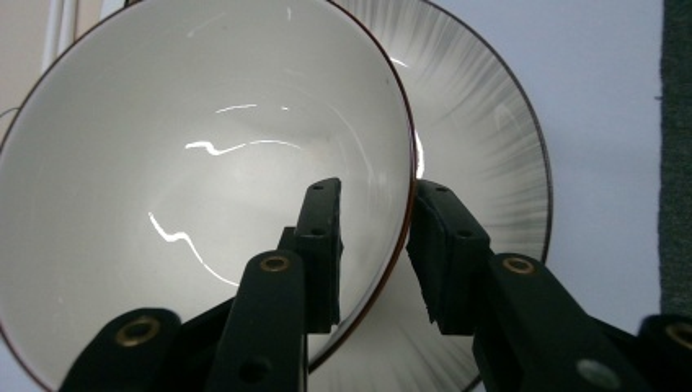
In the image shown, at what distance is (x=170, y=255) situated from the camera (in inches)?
5.70

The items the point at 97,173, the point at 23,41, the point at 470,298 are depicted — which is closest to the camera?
the point at 470,298

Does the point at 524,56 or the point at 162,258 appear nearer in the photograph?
the point at 162,258

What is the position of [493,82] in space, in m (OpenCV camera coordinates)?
(0.056, -0.043, 0.131)

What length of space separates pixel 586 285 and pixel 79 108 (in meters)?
0.188

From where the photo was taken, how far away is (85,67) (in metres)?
0.105

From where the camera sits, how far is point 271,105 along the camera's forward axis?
14.6 cm

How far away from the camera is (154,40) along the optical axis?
4.40 inches

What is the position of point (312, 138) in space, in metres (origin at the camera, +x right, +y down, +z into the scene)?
(-0.014, -0.025, 0.152)

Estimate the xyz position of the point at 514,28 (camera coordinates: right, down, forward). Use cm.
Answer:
(8.3, -8.2, 17.1)

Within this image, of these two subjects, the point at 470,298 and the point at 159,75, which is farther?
the point at 159,75

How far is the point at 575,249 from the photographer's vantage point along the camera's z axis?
140 mm

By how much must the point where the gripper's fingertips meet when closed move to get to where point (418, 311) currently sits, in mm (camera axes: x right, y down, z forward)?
(19, 34, 19)

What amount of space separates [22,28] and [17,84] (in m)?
0.039

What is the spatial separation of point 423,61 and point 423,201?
8.4 centimetres

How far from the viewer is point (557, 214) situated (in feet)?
0.472

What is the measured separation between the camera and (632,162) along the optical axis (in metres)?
0.146

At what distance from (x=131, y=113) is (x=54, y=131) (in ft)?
0.080

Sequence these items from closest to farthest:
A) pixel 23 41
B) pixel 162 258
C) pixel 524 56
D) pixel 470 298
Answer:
1. pixel 470 298
2. pixel 162 258
3. pixel 524 56
4. pixel 23 41

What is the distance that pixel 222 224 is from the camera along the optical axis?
15.2 cm

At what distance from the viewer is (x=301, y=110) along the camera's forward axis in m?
0.145

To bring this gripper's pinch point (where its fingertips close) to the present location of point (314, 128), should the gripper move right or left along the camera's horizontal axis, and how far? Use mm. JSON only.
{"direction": "left", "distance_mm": 22}

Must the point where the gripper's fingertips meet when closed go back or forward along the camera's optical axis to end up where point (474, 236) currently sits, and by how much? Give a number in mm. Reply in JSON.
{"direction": "back", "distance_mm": 40}

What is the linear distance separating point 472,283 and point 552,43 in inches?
5.83

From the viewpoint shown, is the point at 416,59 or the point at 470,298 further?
the point at 416,59

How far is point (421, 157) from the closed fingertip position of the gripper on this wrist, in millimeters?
50

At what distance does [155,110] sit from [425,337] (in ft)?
0.419
